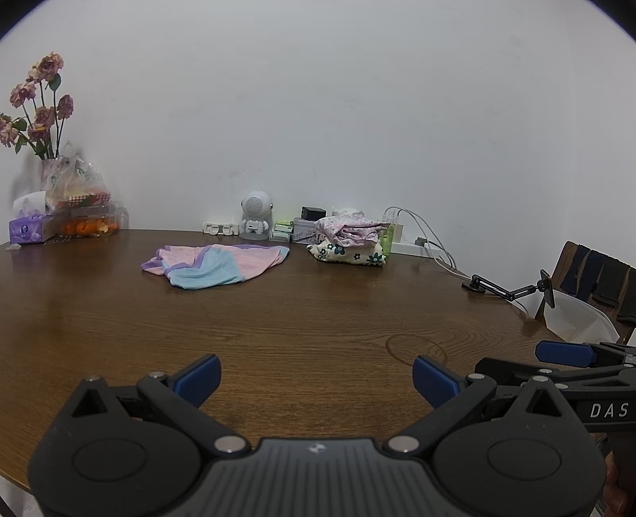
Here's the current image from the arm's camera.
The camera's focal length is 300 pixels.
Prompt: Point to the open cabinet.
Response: not found

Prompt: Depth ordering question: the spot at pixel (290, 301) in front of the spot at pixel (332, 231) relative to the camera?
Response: yep

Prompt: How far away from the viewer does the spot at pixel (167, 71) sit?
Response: 60.8 cm

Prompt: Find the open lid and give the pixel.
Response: not in view

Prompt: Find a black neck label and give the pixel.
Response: not in frame

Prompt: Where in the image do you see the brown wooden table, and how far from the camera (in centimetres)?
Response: (318, 318), 37.8 cm

